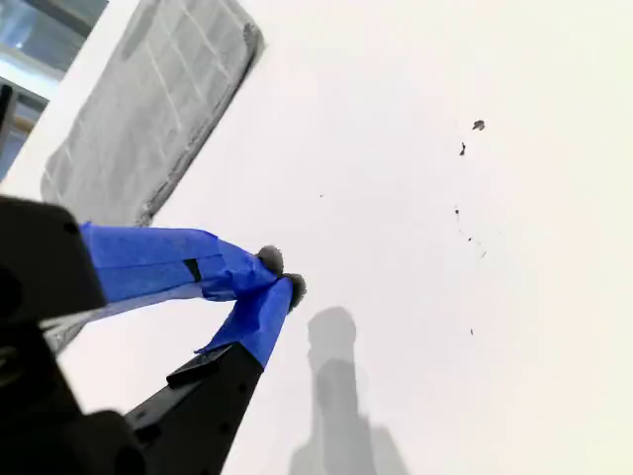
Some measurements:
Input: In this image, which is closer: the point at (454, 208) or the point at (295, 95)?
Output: The point at (454, 208)
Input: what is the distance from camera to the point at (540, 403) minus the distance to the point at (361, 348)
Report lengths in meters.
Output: -0.040 meters
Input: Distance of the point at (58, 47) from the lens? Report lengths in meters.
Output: 2.390 meters
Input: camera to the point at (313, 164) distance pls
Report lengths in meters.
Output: 0.193 meters
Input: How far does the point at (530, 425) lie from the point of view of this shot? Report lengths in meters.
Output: 0.107 meters
